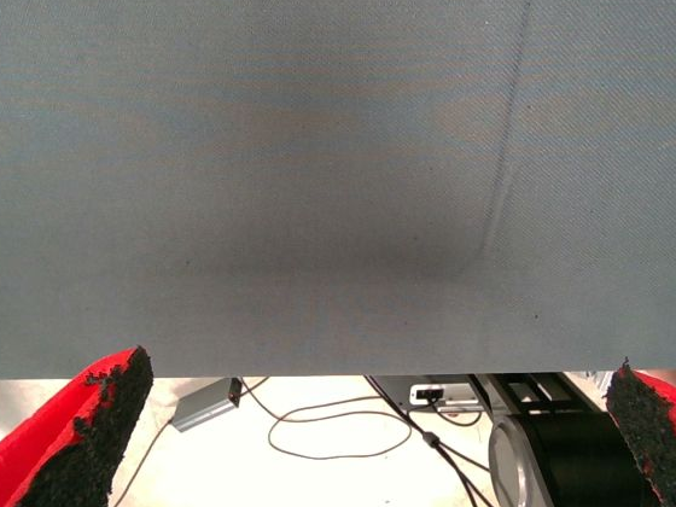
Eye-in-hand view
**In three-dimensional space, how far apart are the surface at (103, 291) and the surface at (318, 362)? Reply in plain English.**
A straight line from the surface at (103, 291) to the surface at (318, 362) would be 4.1 in long.

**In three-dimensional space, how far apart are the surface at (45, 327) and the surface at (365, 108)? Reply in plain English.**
A straight line from the surface at (45, 327) to the surface at (365, 108) would be 6.9 in long.

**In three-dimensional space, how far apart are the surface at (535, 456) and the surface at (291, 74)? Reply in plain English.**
A straight line from the surface at (535, 456) to the surface at (291, 74) would be 19.7 in long.

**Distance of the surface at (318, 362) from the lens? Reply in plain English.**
Relative to the camera, the surface at (318, 362) sits at a depth of 9.2 in.

